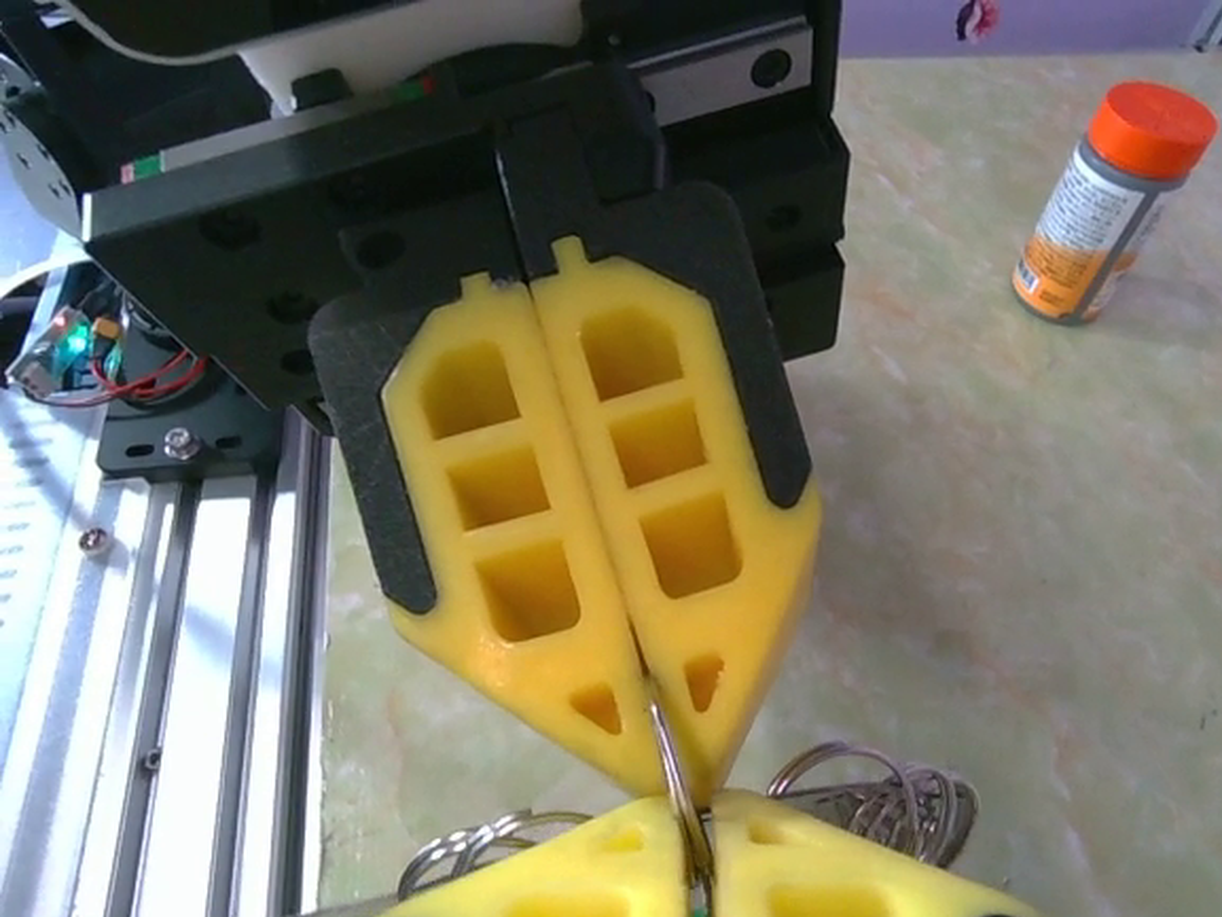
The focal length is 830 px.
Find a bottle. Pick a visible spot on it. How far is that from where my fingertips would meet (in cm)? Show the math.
Where the fingertips would meet: at (699, 832), depth ≈ 9.3 cm
Bottle: at (1151, 132), depth ≈ 36.0 cm
Ahead = object depth − fingertip depth = 36.0 − 9.3 = 26.7 cm
Right of the fingertips ≈ 20.5 cm
Down from the fingertips ≈ -20.3 cm
Straight-line distance = √(ahead² + right² + down²) = √(26.7² + 20.5² + (-20.3)²) = 39.3 cm
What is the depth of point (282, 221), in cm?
10.4
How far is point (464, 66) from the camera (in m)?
0.110
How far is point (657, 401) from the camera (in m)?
0.095
